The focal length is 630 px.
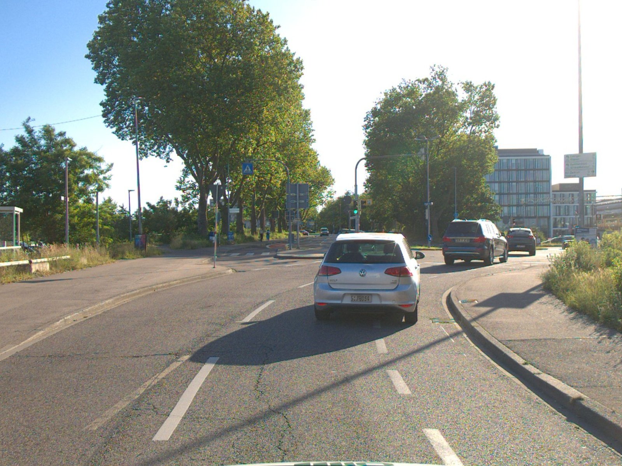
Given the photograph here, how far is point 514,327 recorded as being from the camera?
925cm

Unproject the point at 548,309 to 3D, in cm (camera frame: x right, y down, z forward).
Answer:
(414, 127, 1096)

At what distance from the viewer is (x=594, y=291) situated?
34.2ft

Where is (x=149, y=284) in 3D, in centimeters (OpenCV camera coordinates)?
(-452, 136, 1759)

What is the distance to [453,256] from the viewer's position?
25.7m

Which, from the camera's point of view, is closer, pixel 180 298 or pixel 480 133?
pixel 180 298

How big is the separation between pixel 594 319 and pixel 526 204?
6744 centimetres

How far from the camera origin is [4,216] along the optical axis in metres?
30.8

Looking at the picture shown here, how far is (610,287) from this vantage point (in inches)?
425

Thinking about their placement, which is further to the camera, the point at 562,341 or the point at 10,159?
the point at 10,159

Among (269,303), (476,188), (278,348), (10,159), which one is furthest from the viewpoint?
(476,188)

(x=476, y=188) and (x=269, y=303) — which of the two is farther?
(x=476, y=188)

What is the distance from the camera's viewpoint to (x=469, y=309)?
1140cm

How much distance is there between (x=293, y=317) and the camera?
1109 centimetres

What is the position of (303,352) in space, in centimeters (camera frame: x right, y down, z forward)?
(-9, 142, 778)

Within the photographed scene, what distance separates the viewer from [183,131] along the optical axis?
51020mm

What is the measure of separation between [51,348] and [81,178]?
88.3ft

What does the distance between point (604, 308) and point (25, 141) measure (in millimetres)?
29351

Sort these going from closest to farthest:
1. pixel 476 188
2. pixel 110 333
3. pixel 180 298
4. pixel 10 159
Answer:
pixel 110 333, pixel 180 298, pixel 10 159, pixel 476 188

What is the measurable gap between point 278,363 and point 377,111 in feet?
227

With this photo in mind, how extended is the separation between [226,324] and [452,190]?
70.3 meters

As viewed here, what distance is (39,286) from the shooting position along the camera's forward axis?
16787mm

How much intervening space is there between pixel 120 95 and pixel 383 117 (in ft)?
99.8
